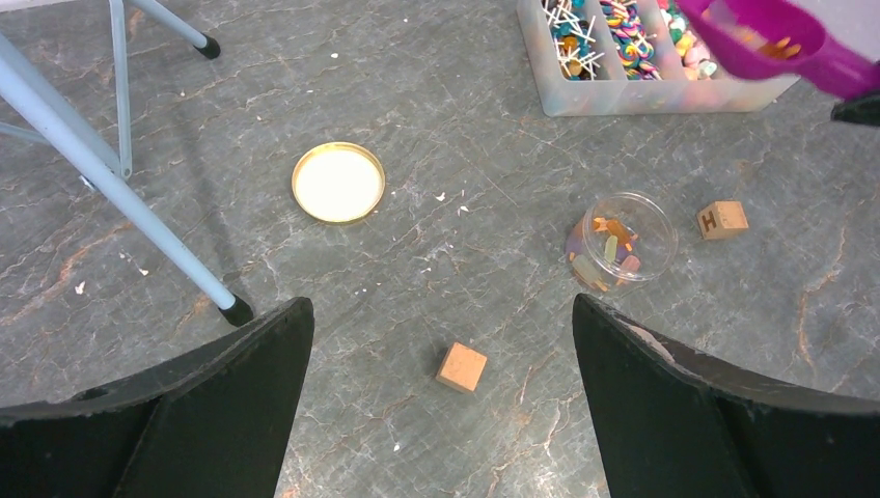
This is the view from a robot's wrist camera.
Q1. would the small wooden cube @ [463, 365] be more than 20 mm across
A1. yes

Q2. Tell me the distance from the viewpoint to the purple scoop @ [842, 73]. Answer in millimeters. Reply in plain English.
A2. It's roughly 305 mm from the lens.

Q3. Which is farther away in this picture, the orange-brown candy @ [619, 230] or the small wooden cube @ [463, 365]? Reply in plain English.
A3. I think the orange-brown candy.

